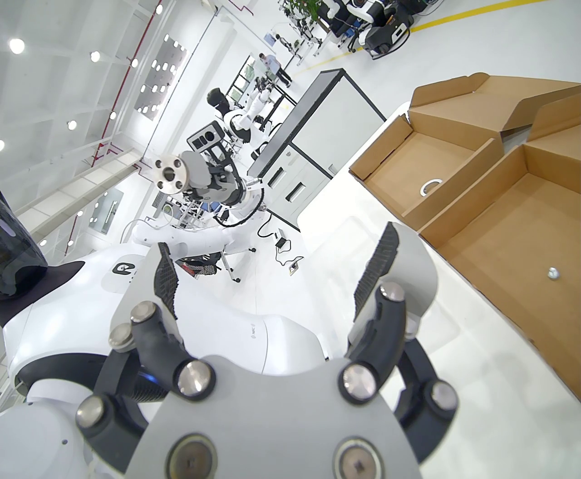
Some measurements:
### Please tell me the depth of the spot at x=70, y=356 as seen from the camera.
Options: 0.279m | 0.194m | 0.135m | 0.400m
0.279m

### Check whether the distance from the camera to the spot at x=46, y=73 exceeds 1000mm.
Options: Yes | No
Yes

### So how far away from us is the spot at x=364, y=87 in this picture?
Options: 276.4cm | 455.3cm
276.4cm

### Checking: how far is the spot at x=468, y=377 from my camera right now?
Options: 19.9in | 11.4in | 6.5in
11.4in

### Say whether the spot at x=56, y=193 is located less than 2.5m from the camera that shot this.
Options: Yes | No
No

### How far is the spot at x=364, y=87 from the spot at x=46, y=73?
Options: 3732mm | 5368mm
5368mm

